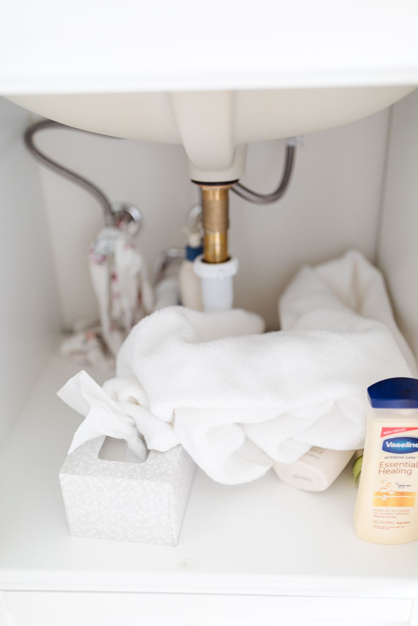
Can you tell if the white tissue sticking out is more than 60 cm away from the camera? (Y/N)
Y
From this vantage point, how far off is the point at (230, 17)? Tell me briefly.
Somewhere near 71.2 cm.
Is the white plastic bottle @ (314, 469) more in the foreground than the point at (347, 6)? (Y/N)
N
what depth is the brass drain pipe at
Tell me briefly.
The depth is 103.7 cm.
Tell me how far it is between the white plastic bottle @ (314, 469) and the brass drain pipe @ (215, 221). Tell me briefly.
approx 32.6 cm
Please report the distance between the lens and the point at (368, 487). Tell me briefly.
The camera is 85.4 cm from the point at (368, 487).
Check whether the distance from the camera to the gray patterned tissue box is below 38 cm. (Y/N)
N
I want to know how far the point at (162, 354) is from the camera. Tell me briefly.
The camera is 93.6 cm from the point at (162, 354).
